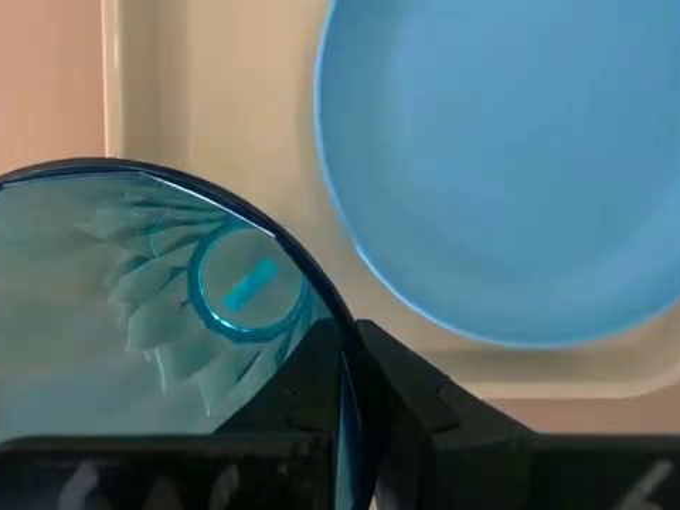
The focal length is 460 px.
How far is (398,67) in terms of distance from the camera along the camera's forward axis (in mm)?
248

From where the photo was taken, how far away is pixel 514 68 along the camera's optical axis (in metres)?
0.260

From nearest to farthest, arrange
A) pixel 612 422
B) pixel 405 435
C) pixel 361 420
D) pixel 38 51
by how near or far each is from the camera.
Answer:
1. pixel 405 435
2. pixel 361 420
3. pixel 38 51
4. pixel 612 422

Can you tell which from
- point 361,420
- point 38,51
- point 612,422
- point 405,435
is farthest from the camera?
point 612,422

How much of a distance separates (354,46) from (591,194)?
163 millimetres

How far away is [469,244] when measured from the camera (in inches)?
10.71

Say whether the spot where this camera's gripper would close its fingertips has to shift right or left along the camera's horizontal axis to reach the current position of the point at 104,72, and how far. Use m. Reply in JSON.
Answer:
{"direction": "left", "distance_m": 0.122}

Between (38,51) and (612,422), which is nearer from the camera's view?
(38,51)

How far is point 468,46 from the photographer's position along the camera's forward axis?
0.253m

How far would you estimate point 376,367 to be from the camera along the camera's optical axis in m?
0.080

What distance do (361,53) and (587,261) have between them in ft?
0.588

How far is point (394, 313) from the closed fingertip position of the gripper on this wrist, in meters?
0.173

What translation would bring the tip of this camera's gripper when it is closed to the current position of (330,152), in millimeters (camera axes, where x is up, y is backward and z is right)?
(75, -136, -7)

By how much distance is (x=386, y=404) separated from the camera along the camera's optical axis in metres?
0.074

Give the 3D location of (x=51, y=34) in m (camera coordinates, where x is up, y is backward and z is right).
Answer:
(0.111, -0.219, -0.145)

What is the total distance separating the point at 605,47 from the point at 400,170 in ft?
0.425

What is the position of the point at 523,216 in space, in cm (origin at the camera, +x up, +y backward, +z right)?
(2.3, -27.7, 10.6)

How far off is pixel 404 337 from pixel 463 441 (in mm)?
231

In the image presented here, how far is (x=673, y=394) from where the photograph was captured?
32.1 centimetres

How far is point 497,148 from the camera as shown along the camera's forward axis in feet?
0.880

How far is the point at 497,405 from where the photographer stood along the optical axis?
0.999 feet

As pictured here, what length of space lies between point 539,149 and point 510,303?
3.57 inches

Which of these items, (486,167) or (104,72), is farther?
(486,167)

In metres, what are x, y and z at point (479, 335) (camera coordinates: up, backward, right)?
(-0.046, -0.270, 0.079)

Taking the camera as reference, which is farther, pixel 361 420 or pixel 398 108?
pixel 398 108

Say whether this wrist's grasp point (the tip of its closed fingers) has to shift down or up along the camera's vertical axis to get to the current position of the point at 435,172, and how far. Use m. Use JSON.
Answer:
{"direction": "up", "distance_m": 0.067}

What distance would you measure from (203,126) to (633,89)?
23.7 centimetres
